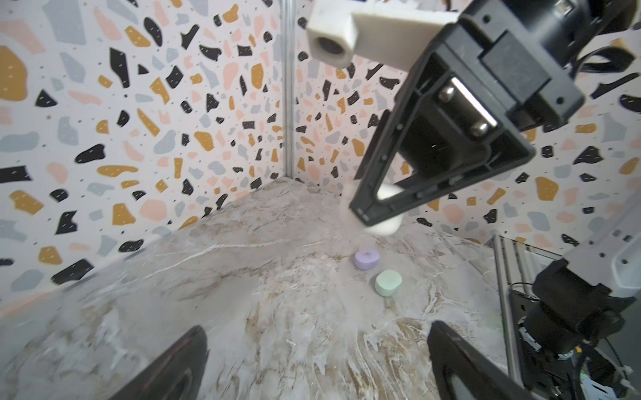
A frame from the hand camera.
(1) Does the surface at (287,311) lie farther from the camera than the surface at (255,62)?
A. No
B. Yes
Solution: A.
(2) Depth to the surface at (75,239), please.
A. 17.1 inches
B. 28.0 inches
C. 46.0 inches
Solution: A.
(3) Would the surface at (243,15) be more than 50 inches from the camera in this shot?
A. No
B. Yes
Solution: A.
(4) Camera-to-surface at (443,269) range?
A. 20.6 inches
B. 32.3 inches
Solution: A.
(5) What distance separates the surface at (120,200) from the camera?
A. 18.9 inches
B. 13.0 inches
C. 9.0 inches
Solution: A.
